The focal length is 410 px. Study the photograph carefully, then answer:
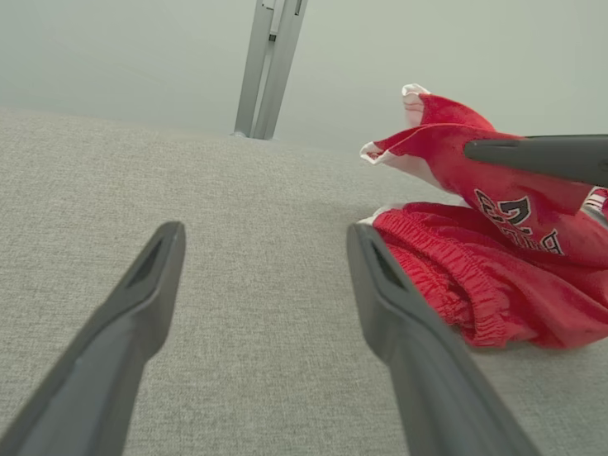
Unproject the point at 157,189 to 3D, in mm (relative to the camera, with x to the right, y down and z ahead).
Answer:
(-118, -31, 311)

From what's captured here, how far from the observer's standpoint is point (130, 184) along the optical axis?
30.8cm

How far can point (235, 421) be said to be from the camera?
7.49 inches

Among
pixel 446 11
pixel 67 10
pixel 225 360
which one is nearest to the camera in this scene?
pixel 225 360

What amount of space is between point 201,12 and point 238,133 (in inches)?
8.94

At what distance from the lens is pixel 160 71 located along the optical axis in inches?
26.68

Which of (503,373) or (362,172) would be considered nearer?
(503,373)

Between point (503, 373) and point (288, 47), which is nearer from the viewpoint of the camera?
point (503, 373)

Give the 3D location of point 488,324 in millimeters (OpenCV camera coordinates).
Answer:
(108, 57, 255)

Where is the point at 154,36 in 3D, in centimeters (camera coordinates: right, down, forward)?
(-25.2, -32.5, 64.2)

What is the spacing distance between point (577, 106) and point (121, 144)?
971 millimetres

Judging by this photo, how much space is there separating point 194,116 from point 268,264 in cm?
55.7

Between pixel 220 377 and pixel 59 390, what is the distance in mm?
155

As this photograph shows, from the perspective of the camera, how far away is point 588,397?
0.889 feet

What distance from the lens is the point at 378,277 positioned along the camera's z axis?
0.294 feet

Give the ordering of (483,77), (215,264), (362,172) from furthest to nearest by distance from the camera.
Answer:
(483,77) > (362,172) > (215,264)

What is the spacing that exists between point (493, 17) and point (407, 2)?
0.175 metres

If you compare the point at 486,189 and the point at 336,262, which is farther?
the point at 336,262

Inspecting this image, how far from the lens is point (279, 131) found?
792 mm

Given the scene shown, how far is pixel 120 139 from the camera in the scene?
1.222 ft

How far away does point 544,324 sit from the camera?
0.265 m

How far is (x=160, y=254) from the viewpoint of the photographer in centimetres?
9.1

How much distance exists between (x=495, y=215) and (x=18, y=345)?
28.6 centimetres
